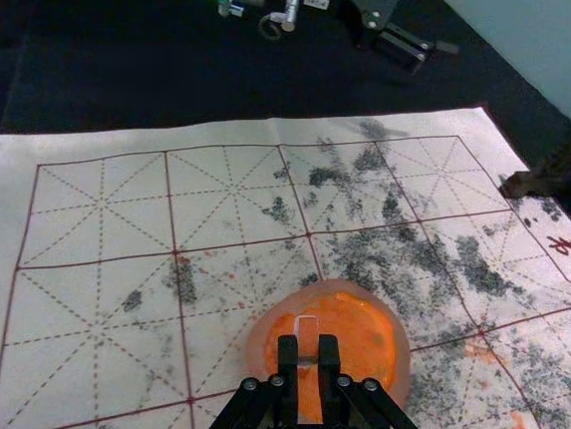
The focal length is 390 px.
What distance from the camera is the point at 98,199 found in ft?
0.97

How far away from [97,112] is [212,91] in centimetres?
11.0

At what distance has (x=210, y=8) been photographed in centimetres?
49.6

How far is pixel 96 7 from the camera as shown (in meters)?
0.47

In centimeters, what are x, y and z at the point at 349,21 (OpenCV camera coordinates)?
(4.8, -14.5, 29.6)

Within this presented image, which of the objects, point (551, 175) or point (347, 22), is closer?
point (347, 22)

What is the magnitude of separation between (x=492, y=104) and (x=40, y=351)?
49.4 cm

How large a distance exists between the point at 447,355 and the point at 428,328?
20mm

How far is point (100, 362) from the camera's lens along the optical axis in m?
0.23

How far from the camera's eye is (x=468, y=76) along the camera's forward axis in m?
0.49

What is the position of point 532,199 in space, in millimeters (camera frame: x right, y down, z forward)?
(231, -15, 363)

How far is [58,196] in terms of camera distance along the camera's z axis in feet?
0.96

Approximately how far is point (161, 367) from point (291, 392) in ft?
0.40

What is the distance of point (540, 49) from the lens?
0.48m

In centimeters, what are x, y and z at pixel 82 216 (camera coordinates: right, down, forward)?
(-14.7, 0.2, 28.4)

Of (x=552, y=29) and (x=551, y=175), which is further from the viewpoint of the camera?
(x=552, y=29)

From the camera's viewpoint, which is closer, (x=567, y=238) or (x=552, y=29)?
(x=567, y=238)

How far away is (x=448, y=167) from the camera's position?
0.38 meters

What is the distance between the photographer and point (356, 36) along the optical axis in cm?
29.3

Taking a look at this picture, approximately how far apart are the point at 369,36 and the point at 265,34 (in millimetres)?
86

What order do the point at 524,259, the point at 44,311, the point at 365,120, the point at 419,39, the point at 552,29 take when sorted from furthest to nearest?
the point at 552,29
the point at 365,120
the point at 524,259
the point at 419,39
the point at 44,311

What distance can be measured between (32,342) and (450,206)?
32.6cm

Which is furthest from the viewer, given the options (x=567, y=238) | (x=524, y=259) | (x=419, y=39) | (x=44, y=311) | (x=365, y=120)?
(x=365, y=120)
